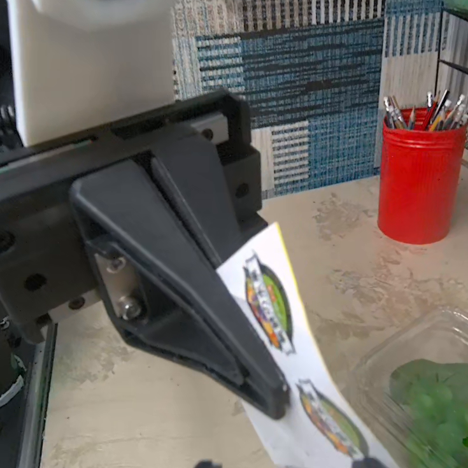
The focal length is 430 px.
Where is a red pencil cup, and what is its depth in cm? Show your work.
Location: (419, 165)
Edges: (417, 244), (424, 131)
Size in pixels = sqrt((424 - 417)^2 + (244 - 131)^2) = 113 px
Actual size ≈ 15.2 cm
Depth = focal length * actual size / size in pixels = 430 * 15.2 / 113 = 57.8 cm
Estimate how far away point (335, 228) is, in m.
0.66
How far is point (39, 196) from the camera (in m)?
0.12
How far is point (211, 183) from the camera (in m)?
0.14
